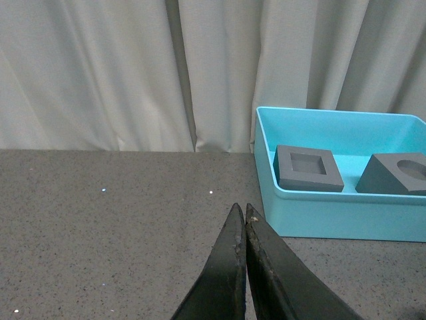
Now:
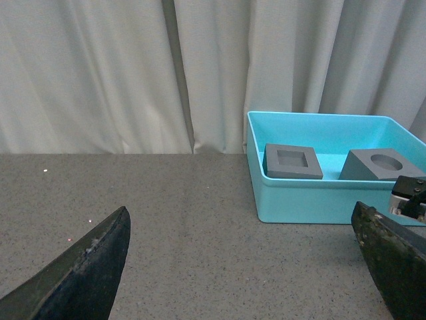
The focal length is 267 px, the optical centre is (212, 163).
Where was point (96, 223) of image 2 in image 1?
[85, 234]
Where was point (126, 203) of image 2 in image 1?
[119, 209]
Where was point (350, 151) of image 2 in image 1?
[373, 156]
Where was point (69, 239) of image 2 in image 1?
[52, 253]
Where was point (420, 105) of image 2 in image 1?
out of view
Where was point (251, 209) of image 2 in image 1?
hidden
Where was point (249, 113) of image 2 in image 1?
[258, 108]
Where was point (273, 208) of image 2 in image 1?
[286, 222]
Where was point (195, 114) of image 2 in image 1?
[198, 109]
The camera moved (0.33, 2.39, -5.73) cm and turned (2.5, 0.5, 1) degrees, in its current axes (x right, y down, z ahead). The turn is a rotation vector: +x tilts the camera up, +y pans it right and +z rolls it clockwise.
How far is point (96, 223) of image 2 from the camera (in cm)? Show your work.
Same point in image 1: (85, 234)
Lens distortion: small
Without the rotation = (85, 234) rotated by (-2.5, -0.5, -1) degrees = (82, 249)
Disparity in y = 249 - 223 = 26 px
Pixels from centre = 249 - 163 = 86 px
Depth = (focal length · move down - pixels from centre · move ahead) / disparity = (267 · 2.39 - 86 · (-5.73)) / 26 = (638.13 - (-492.78)) / 26 = 1130.91 / 26 = 43.5 cm
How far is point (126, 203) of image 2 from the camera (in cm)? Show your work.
Same point in image 1: (119, 209)
Lens distortion: small
Without the rotation = (119, 209) rotated by (-2.5, -0.5, -1) degrees = (116, 223)
Disparity in y = 223 - 203 = 20 px
Pixels from centre = 223 - 163 = 60 px
Depth = (focal length · move down - pixels from centre · move ahead) / disparity = (267 · 2.39 - 60 · (-5.73)) / 20 = (638.13 - (-343.8)) / 20 = 981.93 / 20 = 49.1 cm
